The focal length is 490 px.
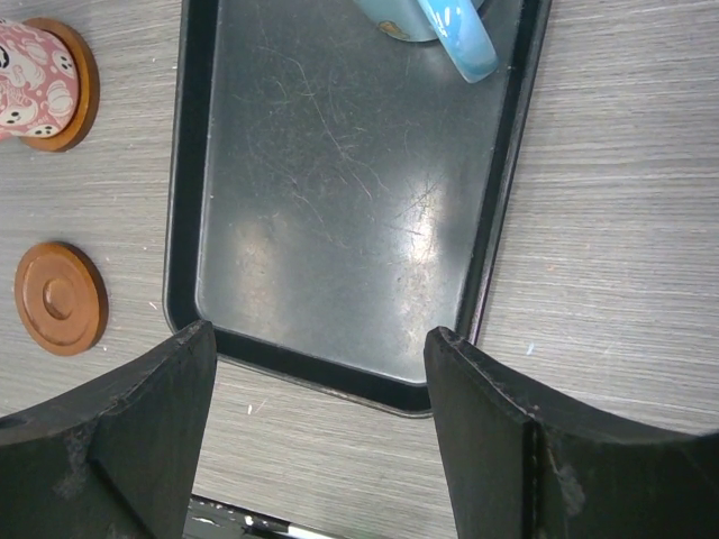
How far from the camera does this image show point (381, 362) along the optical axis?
35.8 cm

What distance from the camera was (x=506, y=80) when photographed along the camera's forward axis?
0.303 meters

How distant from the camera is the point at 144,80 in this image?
1.253 feet

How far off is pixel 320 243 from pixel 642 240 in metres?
0.204

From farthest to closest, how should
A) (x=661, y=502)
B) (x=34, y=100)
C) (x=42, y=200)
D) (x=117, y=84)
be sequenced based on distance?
1. (x=42, y=200)
2. (x=117, y=84)
3. (x=34, y=100)
4. (x=661, y=502)

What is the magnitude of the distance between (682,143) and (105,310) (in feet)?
1.481

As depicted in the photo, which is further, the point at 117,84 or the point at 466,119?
the point at 117,84

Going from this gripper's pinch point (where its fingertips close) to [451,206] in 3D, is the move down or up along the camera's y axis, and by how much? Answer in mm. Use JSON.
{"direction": "up", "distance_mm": 62}

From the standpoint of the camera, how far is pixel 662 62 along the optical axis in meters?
0.278

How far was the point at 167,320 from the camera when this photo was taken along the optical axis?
1.253 ft

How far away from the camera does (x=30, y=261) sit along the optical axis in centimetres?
43.9

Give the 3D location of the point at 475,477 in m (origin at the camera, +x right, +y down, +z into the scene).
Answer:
(0.024, 0.043, 0.100)

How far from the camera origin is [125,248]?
415mm

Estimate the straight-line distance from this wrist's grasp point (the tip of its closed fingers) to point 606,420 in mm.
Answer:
87

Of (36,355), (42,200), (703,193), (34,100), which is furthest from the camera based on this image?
(36,355)

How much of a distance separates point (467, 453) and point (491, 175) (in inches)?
9.34

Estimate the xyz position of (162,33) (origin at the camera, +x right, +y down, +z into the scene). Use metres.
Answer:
(-0.154, -0.185, 0.370)

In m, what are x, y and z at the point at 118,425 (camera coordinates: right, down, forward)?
(-0.040, 0.026, 0.078)

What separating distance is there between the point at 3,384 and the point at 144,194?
29.3cm

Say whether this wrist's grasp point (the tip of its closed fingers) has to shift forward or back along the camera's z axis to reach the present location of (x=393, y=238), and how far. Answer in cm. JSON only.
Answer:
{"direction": "forward", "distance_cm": 19.2}

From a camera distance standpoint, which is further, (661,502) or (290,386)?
(290,386)

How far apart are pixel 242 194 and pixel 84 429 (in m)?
0.317

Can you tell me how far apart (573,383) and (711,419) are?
0.251 ft

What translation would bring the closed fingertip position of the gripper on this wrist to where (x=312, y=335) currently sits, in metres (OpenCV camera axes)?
(-0.024, 0.031, 0.223)

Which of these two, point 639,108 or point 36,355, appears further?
point 36,355

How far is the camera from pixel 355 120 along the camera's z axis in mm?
335

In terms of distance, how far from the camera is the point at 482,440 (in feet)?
0.317
